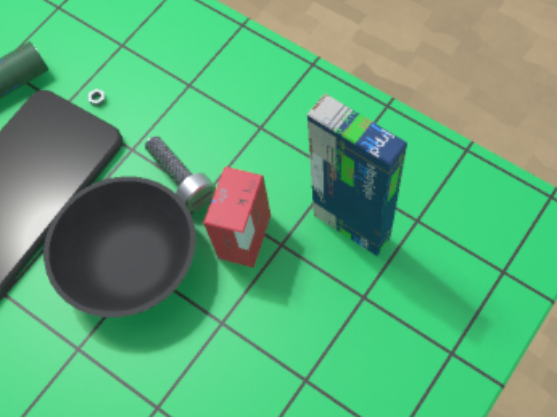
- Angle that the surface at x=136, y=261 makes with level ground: 0°
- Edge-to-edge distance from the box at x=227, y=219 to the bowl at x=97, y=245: 0.008 m
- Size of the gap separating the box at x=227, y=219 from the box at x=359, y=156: 0.026 m
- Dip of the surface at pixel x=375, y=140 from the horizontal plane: 0°
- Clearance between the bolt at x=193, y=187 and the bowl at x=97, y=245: 0.005 m
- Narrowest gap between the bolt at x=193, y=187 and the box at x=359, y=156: 0.060 m
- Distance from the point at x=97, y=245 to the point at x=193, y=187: 0.068 m
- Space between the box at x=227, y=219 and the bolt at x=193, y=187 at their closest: 0.013 m
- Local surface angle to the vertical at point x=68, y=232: 29°
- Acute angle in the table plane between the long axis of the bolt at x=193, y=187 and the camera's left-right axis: 51°
